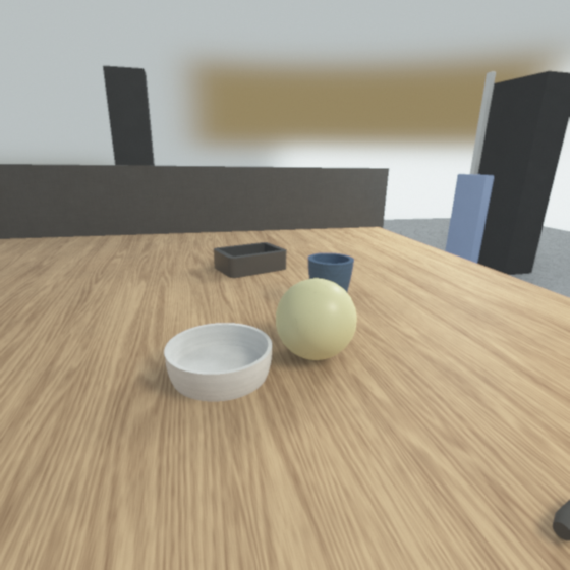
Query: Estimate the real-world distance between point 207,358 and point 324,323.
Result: 10.0 cm.
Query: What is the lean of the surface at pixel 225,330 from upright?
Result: 3 degrees.
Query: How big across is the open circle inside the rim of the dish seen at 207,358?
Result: 7.4 cm.
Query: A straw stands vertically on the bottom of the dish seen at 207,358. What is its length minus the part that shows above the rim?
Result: 1.9 cm.
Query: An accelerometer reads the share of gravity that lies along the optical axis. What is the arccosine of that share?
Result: 71 degrees.
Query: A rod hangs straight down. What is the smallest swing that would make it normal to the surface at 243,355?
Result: 0 degrees.
